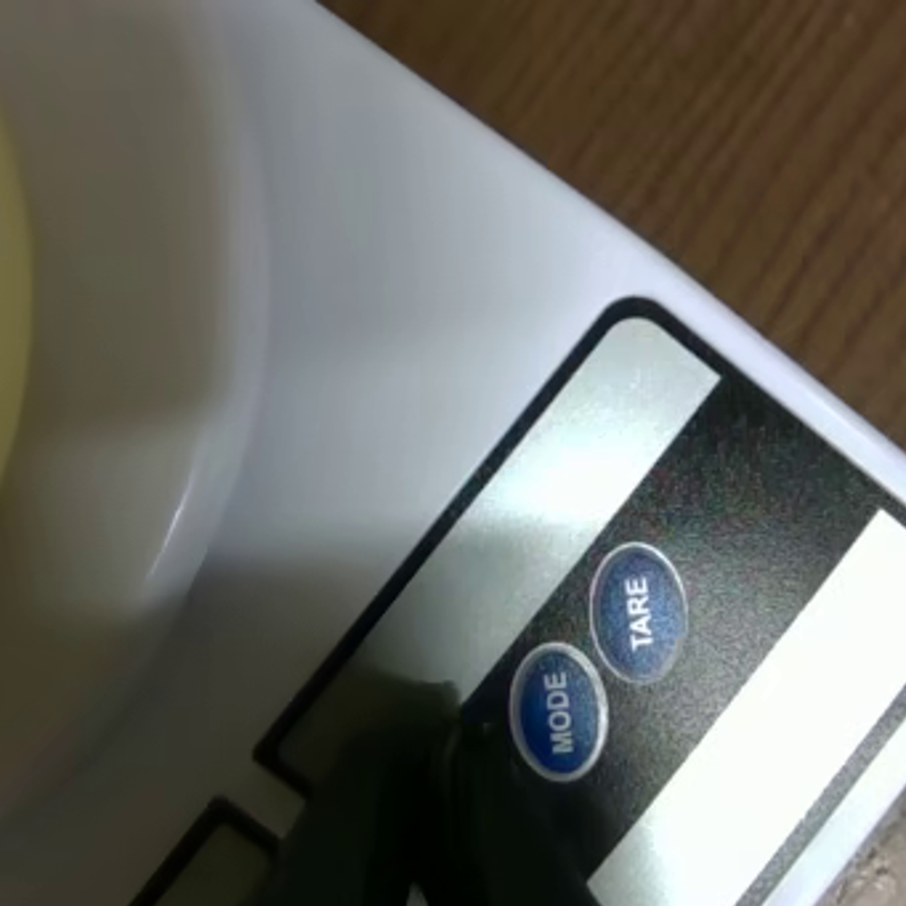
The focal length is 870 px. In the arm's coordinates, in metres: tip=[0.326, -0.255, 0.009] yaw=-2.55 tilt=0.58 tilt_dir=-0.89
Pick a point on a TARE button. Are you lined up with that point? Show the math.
TARE button: pixel (636, 585)
Going straight down, the gripper lands at: (418, 782)
Error right in the image ≈ 0.024 m
Error up in the image ≈ 0.022 m
Image right, in the arm's axes = (cos(yaw), sin(yaw)) = (cos(-2.55), sin(-2.55)) = (-0.830, -0.558)
Image up, in the arm's axes = (-sin(yaw), cos(yaw)) = (0.558, -0.830)
Move = error right × image right + error up × image up = 0.024 × (-0.830, -0.558) + 0.022 × (0.558, -0.830) = (-0.008, -0.032) m
New position = tip + move = (0.326, -0.255) + (-0.008, -0.032) = (0.318, -0.287) m
Distance to move = √((-0.008)² + (-0.032)²) = 0.033 m
Lined up (within 0.02 m)? 0.033 ≥ 0.02, so no
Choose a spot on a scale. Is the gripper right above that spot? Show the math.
Scale: pixel (545, 506)
Going straight down, the gripper lands at: (418, 782)
Error right in the image ≈ 0.014 m
Error up in the image ≈ 0.032 m
Image right, in the arm's axes = (cos(yaw), sin(yaw)) = (cos(-2.55), sin(-2.55)) = (-0.830, -0.558)
Image up, in the arm's axes = (-sin(yaw), cos(yaw)) = (0.558, -0.830)
Move = error right × image right + error up × image up = 0.014 × (-0.830, -0.558) + 0.032 × (0.558, -0.830) = (0.006, -0.034) m
New position = tip + move = (0.326, -0.255) + (0.006, -0.034) = (0.332, -0.289) m
Distance to move = √(0.006² + (-0.034)²) = 0.035 m
Lined up (within 0.02 m)? 0.035 ≥ 0.02, so no
